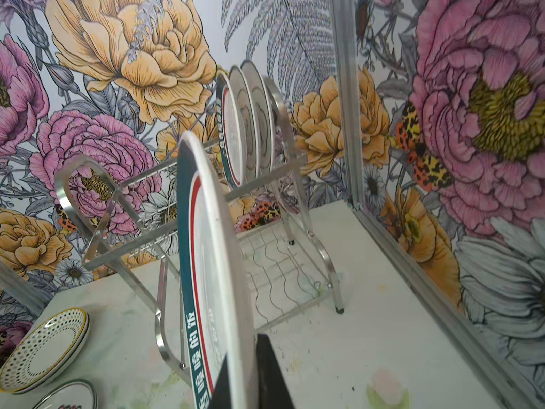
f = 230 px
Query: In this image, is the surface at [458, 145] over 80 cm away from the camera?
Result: No
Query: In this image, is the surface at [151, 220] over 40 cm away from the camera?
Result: Yes
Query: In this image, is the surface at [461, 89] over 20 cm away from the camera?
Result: Yes
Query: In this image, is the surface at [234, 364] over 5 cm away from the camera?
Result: Yes
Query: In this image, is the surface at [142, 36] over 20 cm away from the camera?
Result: Yes
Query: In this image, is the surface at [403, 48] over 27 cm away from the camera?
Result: Yes
